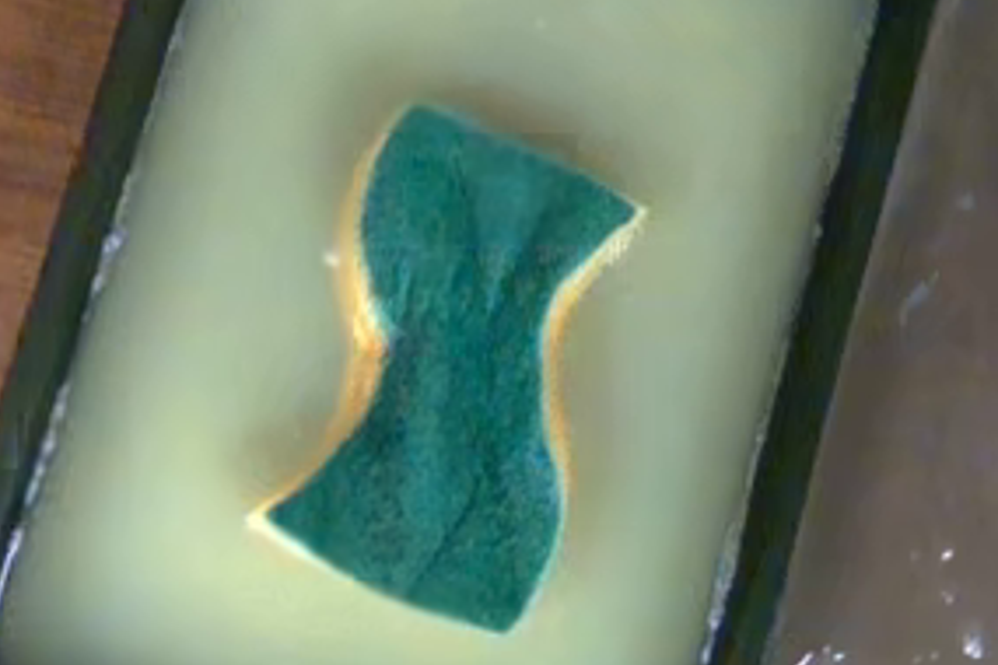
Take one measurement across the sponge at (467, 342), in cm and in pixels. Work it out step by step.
Real span ≈ 12.1 cm
Edges: (392, 595), (526, 149)
Span in pixels = √((526 − 392)² + (595 − 149)²) = 466 px
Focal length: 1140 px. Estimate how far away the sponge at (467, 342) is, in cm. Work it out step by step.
Distance = focal length × real span ÷ span in pixels = 1140 × 12.1 ÷ 466 = 29.6 cm
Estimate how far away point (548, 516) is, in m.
0.301
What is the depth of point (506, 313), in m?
0.296
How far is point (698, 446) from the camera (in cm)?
31.9
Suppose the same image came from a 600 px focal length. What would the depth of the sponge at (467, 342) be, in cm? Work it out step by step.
Distance = focal length × real span ÷ span in pixels = 600 × 12.1 ÷ 466 = 15.6 cm
